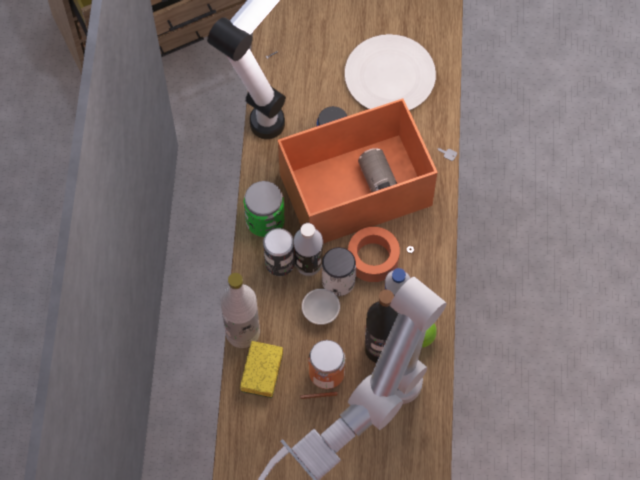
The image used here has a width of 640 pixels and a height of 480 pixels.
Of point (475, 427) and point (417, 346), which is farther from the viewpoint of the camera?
point (475, 427)

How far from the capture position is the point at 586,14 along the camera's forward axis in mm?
4756

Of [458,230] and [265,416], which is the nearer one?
[265,416]

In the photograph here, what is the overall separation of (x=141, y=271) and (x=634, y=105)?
165.1cm

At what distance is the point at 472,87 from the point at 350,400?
74.54 inches

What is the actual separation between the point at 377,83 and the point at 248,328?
730mm

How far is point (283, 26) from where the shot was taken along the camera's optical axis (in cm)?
367.8

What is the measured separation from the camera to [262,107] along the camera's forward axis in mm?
3430

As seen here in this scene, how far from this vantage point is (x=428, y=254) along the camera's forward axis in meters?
3.430

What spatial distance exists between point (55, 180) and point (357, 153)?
132.6cm

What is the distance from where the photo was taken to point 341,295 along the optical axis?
11.101 ft

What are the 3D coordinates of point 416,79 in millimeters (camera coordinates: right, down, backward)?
(230, -382, -3610)

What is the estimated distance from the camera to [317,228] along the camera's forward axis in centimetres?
335.5

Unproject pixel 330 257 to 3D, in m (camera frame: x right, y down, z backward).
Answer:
(0.023, 0.038, -3.308)

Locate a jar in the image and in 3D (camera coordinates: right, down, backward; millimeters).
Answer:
(376, 170), at (128, -158, -3445)

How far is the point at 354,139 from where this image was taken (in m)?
3.485

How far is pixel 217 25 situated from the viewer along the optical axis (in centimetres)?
305.9
